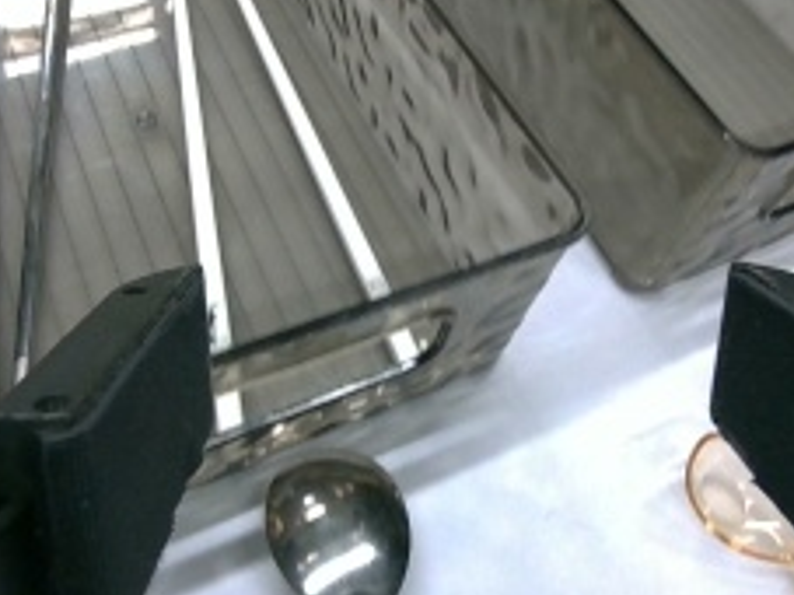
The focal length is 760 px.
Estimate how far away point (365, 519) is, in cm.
19.4
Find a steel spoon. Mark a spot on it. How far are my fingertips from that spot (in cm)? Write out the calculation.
Where the fingertips would meet: at (469, 310), depth ~ 11.4 cm
Steel spoon: at (341, 530), depth ~ 19.0 cm
Forward = object depth - fingertip depth = 19.0 - 11.4 = 7.6 cm
Right of the fingertips ~ -2.6 cm
Down from the fingertips ~ 6.0 cm
Straight-line distance = sqrt(forward**2 + right**2 + down**2) = sqrt(7.6**2 + (-2.6)**2 + 6.0**2) = 10.0 cm
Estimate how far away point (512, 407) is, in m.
0.229
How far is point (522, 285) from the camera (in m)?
0.183
